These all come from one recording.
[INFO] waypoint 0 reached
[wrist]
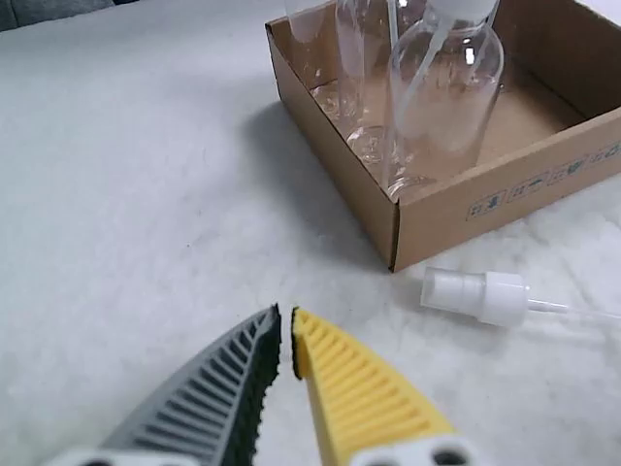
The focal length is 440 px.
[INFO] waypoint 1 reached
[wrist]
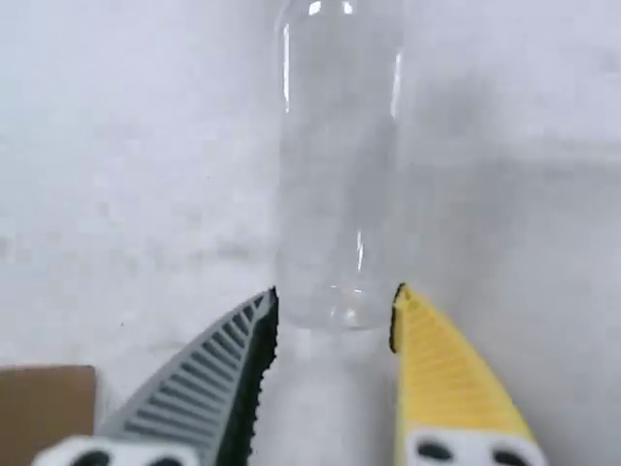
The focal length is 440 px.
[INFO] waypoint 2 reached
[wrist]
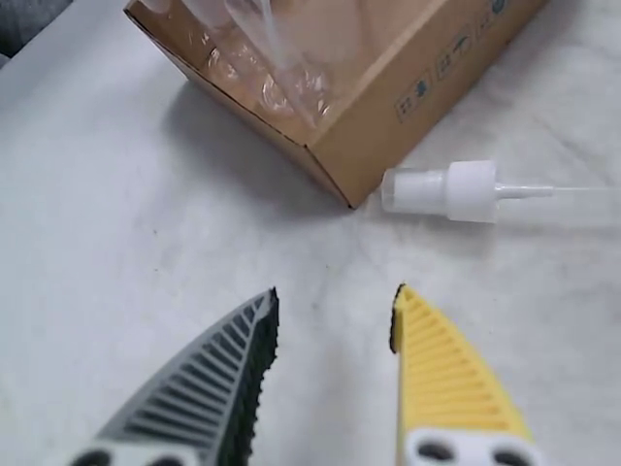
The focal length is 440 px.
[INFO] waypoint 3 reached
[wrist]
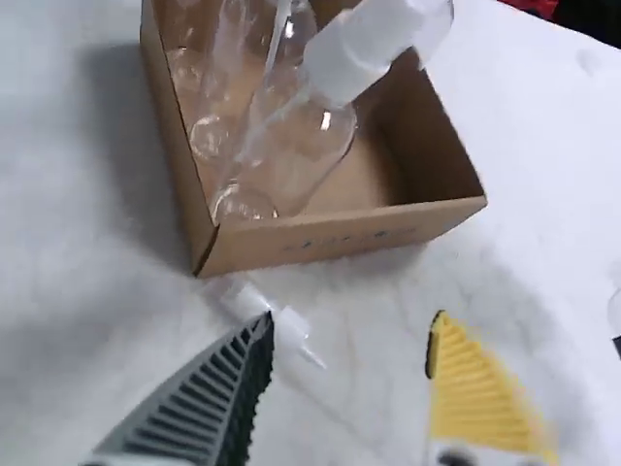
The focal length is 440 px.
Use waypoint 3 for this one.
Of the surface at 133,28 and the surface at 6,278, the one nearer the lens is the surface at 6,278.
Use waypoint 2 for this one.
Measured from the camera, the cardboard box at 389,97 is 157 mm away.
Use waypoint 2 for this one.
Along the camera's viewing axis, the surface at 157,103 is 285 mm out.
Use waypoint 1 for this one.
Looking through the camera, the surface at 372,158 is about 172 mm away.
